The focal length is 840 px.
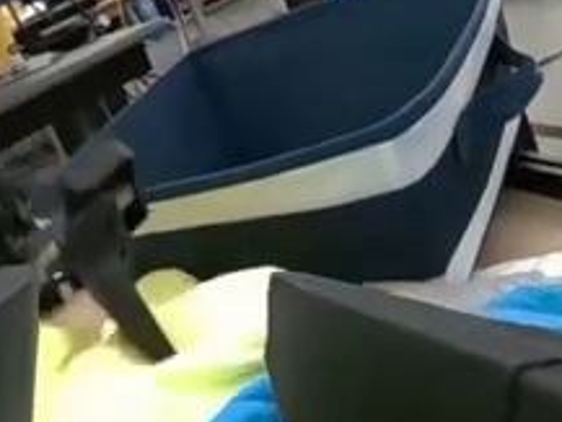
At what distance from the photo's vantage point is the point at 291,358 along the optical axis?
10.0 centimetres

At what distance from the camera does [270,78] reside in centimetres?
74.7

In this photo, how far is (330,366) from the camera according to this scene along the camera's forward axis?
0.301ft

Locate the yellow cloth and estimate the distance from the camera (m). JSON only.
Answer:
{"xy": [125, 405], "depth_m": 0.335}

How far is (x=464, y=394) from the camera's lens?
0.072m

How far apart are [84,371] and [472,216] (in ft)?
0.837

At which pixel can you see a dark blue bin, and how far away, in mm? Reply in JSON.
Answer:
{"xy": [345, 143], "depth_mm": 436}

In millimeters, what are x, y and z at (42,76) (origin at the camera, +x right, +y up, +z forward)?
(-358, 204, 1228)

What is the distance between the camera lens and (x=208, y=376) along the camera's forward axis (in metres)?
0.330

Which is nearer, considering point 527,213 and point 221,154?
point 527,213

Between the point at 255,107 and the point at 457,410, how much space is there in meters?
0.699

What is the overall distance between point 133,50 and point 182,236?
0.854 metres

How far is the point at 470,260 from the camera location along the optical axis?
1.715 ft

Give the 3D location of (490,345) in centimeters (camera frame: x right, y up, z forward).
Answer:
(1.6, -1.1, 7.3)

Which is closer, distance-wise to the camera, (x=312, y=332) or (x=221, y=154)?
(x=312, y=332)

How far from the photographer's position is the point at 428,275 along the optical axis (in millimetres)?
494

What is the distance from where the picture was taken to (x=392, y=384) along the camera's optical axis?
0.081m

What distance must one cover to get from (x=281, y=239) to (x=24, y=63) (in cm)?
102.6

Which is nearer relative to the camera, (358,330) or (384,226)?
(358,330)
